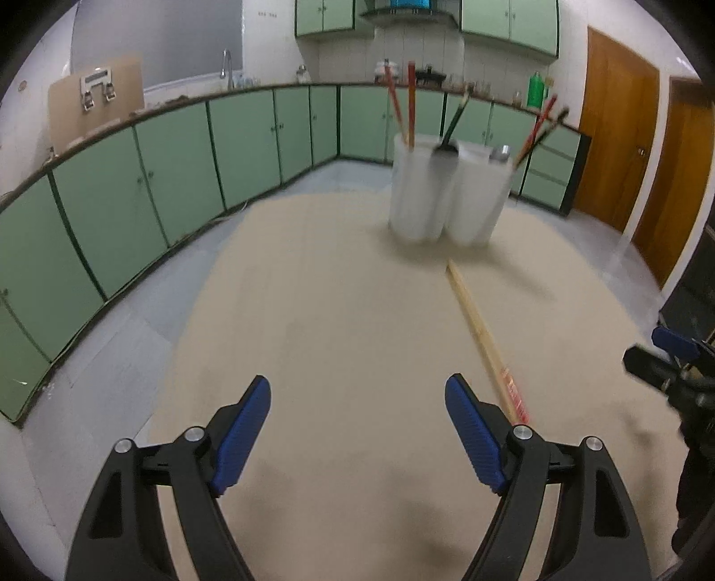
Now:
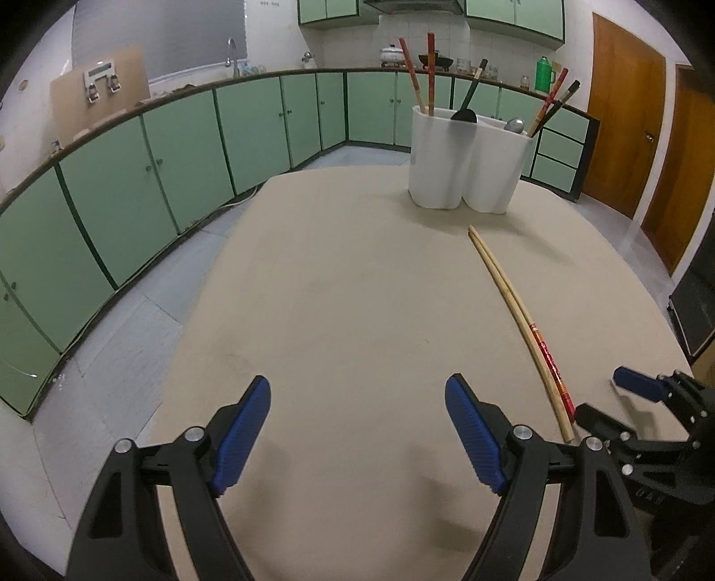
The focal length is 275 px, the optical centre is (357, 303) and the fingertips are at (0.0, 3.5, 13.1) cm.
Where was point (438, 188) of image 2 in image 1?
[419, 221]
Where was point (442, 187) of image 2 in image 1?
[423, 220]
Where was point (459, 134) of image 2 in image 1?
[440, 169]
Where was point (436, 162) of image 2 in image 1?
[417, 196]
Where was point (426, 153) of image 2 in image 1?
[406, 187]
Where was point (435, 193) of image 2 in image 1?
[416, 225]
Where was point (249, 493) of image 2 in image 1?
[243, 506]
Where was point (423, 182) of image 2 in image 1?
[404, 215]
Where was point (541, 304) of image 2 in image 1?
[516, 343]
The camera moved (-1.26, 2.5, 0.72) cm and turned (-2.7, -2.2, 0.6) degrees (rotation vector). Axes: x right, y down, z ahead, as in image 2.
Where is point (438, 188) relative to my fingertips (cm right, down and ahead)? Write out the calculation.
Same point in image 1: (419, 221)
Lens distortion: too large to triangulate
Estimated depth ≈ 29.8 cm
Right of the camera ≈ 9.6 cm
Down from the camera ≈ -13.8 cm
Offset = (right, down, depth) - fingertips = (9.6, -13.8, 29.8) - (0.0, 3.5, 13.1) = (9.6, -17.3, 16.7) cm
If I closed now, would that point be between the fingertips? no
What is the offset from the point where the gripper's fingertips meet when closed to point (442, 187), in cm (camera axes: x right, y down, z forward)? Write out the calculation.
Same point in image 1: (423, 220)
Lens distortion: too large to triangulate
Estimated depth ≈ 29.6 cm
Right of the camera ≈ 10.1 cm
Down from the camera ≈ -13.9 cm
Offset = (right, down, depth) - fingertips = (10.1, -13.9, 29.6) - (0.0, 3.5, 13.1) = (10.1, -17.4, 16.5) cm
If I closed now, would that point be between the fingertips? no
